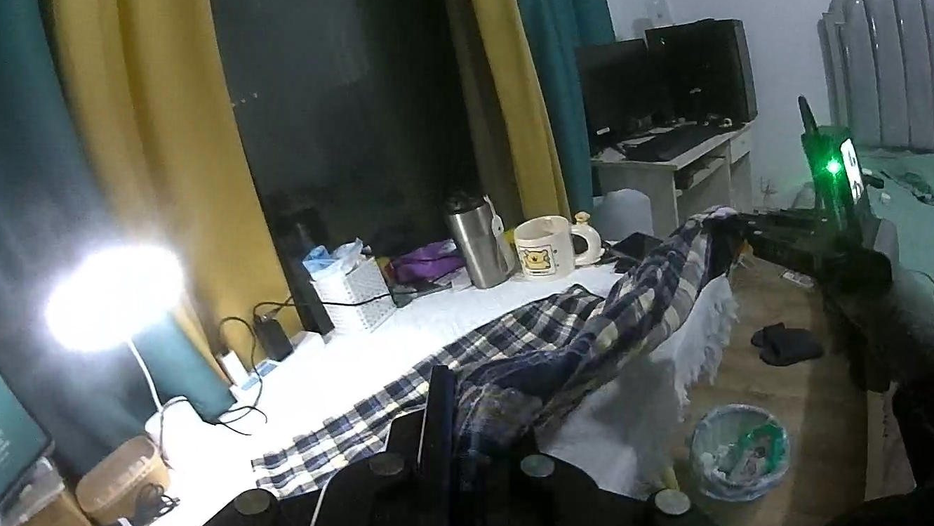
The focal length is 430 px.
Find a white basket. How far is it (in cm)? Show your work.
Position in the image: (364, 282)
Edges: (327, 311), (385, 286)
Size in pixels = √((385 - 327)² + (311 - 286)²) = 63 px
Actual size ≈ 11.1 cm
Depth = focal length · actual size / size in pixels = 430 · 11.1 / 63 = 75.8 cm
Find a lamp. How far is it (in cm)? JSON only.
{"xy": [122, 288], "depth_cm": 39.2}
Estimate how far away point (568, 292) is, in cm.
60.7
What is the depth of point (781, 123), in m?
1.481
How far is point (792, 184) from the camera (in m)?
1.572
